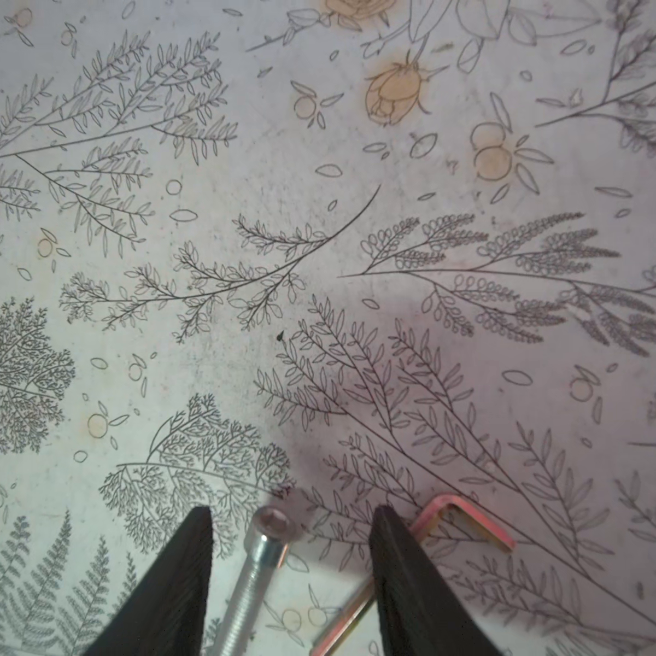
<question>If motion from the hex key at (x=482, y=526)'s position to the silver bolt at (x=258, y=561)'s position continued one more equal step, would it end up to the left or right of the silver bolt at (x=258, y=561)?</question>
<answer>left</answer>
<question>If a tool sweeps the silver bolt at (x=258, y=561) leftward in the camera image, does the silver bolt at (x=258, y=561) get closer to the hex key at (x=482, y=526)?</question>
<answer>no</answer>
